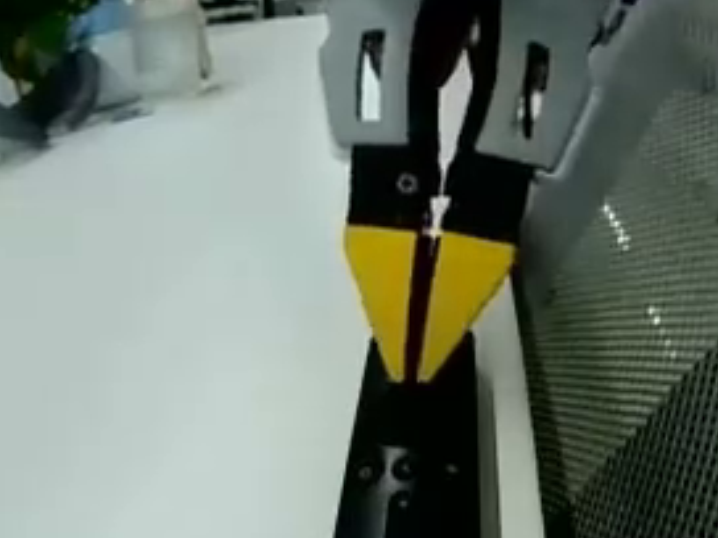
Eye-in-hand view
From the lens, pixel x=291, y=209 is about 327 millimeters away.
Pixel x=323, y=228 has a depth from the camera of 303 millimeters.
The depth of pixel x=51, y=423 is 187 millimeters.
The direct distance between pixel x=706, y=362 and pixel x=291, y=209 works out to 237 millimeters.
